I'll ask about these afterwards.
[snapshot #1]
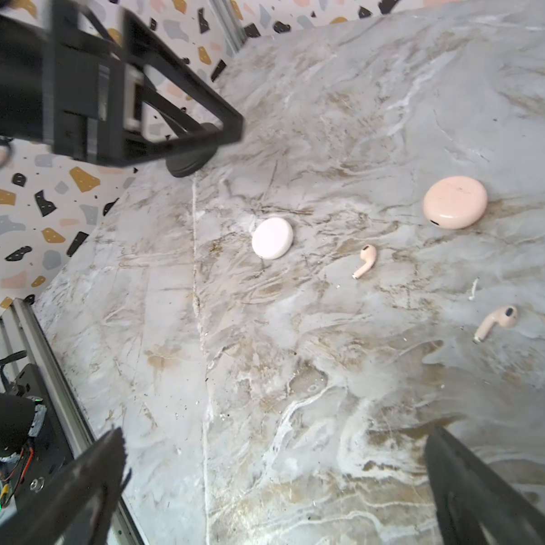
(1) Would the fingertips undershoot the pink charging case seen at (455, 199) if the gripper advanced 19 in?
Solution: no
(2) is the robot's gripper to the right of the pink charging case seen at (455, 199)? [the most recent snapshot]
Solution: no
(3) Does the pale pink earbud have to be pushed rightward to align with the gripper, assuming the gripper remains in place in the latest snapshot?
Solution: no
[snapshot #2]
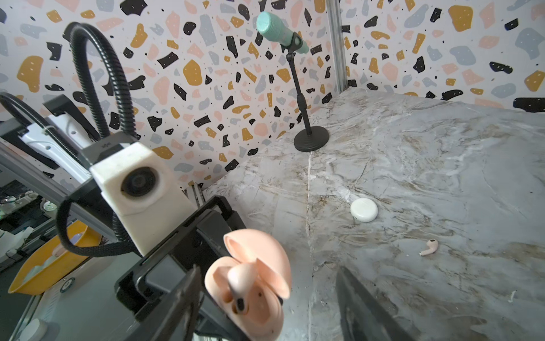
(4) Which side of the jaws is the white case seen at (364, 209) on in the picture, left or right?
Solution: right
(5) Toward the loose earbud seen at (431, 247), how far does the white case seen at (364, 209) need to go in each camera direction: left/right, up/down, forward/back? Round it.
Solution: right: 3 in; down: 2 in; back: 3 in
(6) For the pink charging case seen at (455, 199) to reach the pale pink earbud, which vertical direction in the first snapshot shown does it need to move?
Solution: down
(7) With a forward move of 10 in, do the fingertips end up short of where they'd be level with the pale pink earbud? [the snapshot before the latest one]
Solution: no
